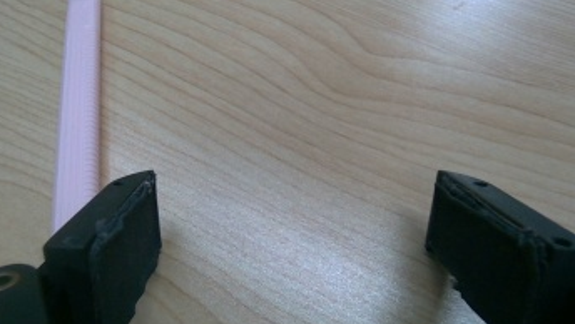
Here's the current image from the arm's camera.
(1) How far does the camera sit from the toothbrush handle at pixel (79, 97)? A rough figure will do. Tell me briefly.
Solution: Looks like 125 millimetres.
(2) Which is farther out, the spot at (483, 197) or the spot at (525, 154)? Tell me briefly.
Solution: Farther: the spot at (525, 154)
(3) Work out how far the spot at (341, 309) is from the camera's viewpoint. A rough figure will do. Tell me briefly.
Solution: Roughly 96 millimetres from the viewpoint.
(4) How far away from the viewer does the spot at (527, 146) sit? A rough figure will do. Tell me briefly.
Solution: Estimated at 127 millimetres.
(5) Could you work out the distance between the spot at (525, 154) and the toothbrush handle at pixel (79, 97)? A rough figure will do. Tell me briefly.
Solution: Straight line: 154 millimetres.
